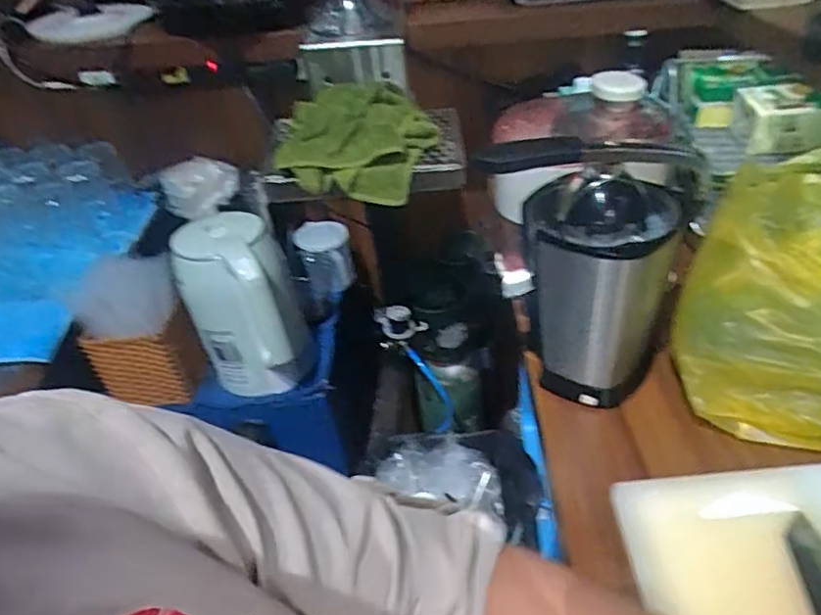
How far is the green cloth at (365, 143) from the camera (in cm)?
66.3
